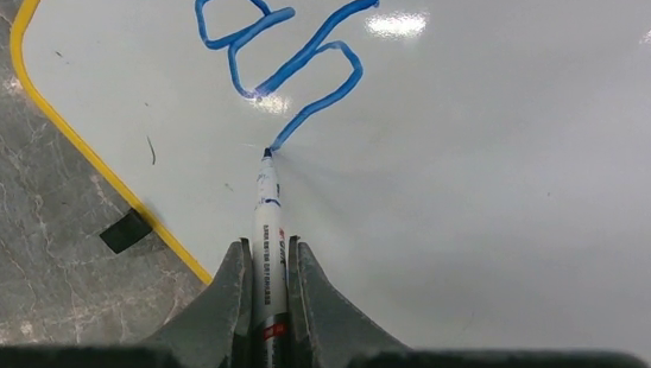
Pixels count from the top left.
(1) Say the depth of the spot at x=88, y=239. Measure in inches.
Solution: Somewhere near 9.8 inches.
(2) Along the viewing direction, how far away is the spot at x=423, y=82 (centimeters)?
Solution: Approximately 16.9 centimeters.
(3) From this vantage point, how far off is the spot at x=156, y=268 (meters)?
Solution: Roughly 0.256 meters from the viewpoint.
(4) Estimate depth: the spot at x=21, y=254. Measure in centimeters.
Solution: I'd estimate 24.4 centimeters.
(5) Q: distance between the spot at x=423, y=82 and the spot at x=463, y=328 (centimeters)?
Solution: Close to 10.0 centimeters.
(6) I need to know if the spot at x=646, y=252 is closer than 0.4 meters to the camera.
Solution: yep
